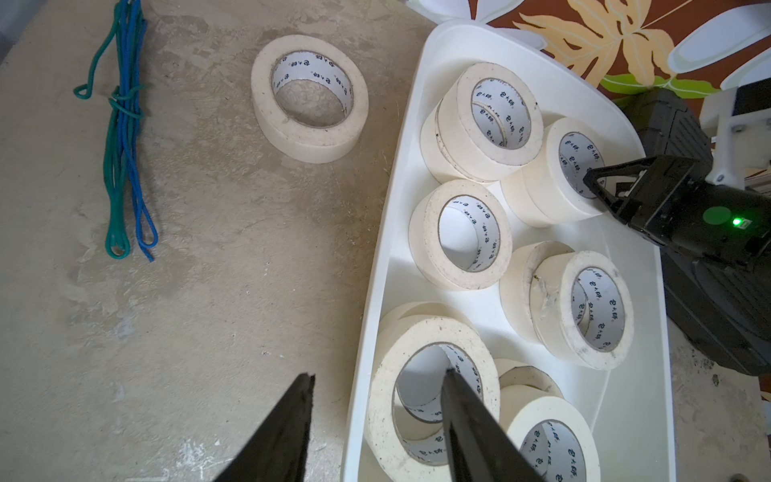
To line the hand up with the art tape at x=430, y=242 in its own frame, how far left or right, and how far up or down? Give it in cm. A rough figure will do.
right 5 cm / down 4 cm
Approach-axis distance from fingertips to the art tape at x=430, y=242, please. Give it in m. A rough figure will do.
0.18 m
